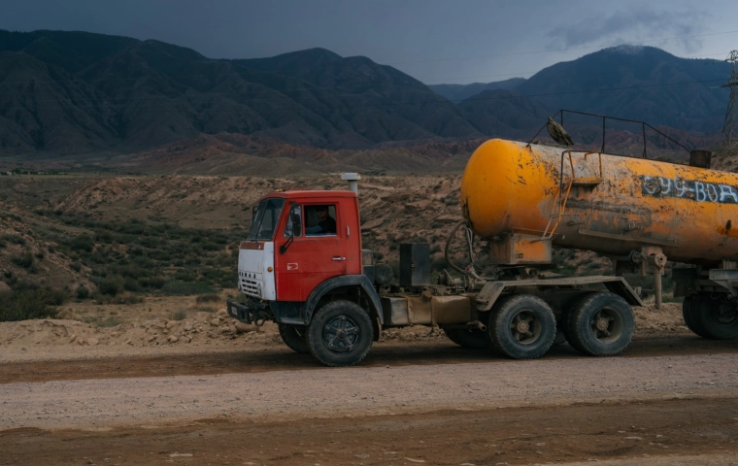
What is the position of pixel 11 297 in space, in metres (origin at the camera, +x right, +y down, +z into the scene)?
(-9.08, 1.64, 20.56)

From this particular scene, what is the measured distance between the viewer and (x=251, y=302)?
1266 cm

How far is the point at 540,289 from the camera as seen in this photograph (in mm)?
13312

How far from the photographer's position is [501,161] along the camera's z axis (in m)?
12.6

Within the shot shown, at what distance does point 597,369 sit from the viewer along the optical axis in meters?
11.9

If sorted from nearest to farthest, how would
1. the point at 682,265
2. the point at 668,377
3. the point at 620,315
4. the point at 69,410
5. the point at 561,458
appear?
the point at 561,458
the point at 69,410
the point at 668,377
the point at 620,315
the point at 682,265

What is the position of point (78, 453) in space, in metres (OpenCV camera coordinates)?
(-2.80, 2.13, 7.80)

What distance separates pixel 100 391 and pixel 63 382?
38.4 inches

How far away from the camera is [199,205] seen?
69.7m

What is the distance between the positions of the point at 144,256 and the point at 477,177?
26817 millimetres

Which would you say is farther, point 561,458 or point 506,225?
point 506,225

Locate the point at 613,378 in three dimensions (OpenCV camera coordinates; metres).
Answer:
(3.36, 2.00, 11.16)

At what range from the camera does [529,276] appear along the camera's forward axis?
13.3 metres

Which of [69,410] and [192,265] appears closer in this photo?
[69,410]

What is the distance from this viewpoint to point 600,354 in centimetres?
1308

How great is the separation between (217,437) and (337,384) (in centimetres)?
259

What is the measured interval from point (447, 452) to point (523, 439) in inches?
36.7

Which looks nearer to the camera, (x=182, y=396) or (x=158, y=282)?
(x=182, y=396)

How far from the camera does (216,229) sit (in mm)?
57250

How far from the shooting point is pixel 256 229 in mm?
12406

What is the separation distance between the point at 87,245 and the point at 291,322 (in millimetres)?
26572

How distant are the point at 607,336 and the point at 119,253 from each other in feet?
92.8

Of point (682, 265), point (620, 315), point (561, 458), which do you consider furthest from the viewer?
point (682, 265)
